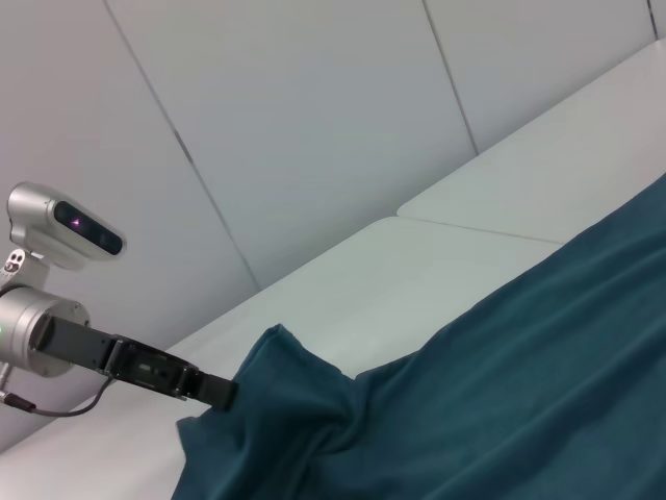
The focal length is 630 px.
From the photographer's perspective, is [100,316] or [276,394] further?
[100,316]

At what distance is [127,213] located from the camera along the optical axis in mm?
812

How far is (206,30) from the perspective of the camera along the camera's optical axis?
79.2 cm

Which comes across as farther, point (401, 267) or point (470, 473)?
point (401, 267)

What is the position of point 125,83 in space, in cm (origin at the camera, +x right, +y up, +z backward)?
(-26.1, 20.6, -77.6)

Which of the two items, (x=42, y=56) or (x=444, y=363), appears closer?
(x=444, y=363)

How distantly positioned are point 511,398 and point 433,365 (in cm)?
8.1

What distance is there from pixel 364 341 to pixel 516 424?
0.679 ft

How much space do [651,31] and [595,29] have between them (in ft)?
0.358

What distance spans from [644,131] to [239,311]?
528mm

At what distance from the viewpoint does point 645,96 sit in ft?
2.745

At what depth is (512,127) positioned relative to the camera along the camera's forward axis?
0.971m

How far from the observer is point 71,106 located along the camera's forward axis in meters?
0.760

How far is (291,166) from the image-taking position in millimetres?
871

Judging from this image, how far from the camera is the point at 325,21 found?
83.9 centimetres

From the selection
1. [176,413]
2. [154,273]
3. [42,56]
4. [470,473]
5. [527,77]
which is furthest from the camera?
[527,77]

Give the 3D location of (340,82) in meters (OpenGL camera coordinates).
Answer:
(0.003, 0.233, -0.866)

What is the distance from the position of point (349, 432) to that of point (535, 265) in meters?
0.232

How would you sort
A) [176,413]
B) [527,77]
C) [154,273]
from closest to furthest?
1. [176,413]
2. [154,273]
3. [527,77]

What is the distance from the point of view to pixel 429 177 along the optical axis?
37.24 inches

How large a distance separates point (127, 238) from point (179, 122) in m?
0.163

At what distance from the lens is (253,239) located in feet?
2.880

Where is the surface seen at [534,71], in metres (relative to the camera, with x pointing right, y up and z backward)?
(0.296, 0.275, -0.961)
